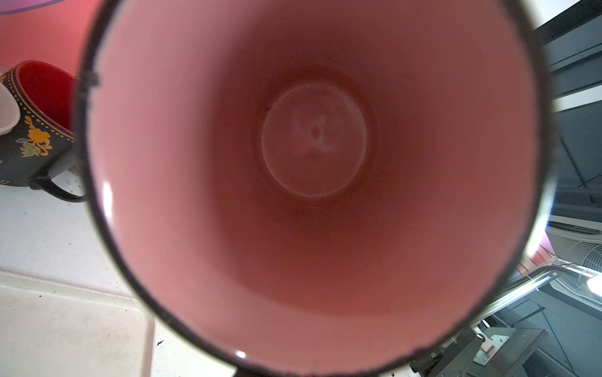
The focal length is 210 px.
Prompt: What is the depth value of pixel (114,316) in centimetres?
Response: approx. 29.4cm

Prompt: Using depth, how far is pixel (197,358) from pixel (81,321) in centimetres?
Response: approx. 20.2cm

Prompt: Guess how far pixel (118,308) is from the lens. Measure in centimetres.
Response: approx. 30.2cm

Prompt: I need to know if pixel (69,365) is closer than 50cm to the camera. Write 1 for yes and 0 for no.
Response: 1

